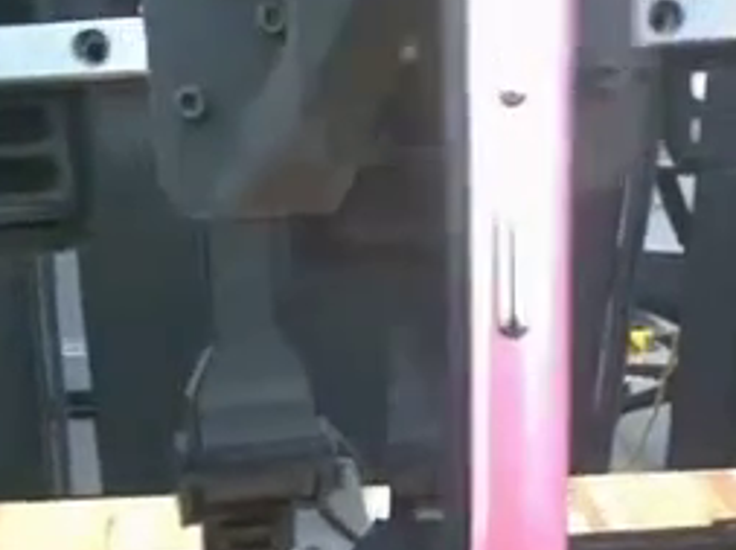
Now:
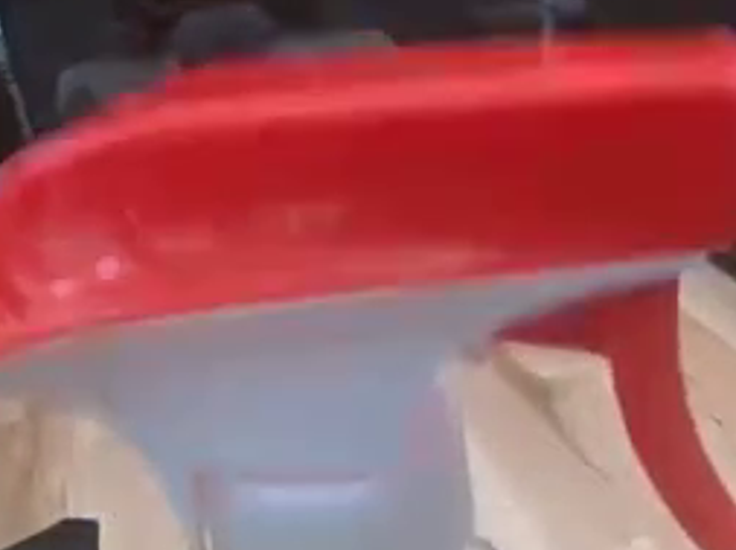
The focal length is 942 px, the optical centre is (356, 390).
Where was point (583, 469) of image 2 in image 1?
out of view
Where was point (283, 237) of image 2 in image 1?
out of view
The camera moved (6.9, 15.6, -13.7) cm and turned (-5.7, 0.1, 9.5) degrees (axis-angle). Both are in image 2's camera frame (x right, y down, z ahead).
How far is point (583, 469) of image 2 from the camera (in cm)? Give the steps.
Match in image 1: out of view, so can't triangulate
Depth by eye ≈ 47.8 cm
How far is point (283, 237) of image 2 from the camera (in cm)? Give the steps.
Match in image 1: out of view, so can't triangulate
Depth by eye ≈ 7.2 cm
